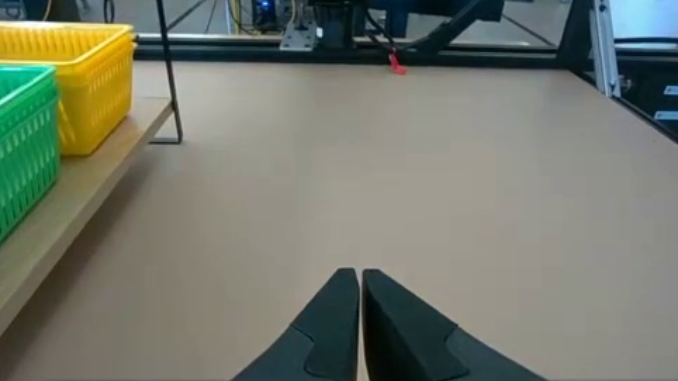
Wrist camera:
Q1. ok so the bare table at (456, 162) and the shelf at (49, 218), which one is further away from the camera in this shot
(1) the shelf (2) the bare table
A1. (2) the bare table

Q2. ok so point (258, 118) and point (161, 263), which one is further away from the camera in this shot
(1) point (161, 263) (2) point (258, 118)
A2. (2) point (258, 118)

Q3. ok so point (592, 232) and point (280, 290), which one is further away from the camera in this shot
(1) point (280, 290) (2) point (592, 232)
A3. (2) point (592, 232)

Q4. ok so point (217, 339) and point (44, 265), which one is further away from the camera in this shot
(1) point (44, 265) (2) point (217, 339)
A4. (2) point (217, 339)

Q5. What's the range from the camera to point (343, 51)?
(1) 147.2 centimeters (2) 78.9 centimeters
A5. (2) 78.9 centimeters

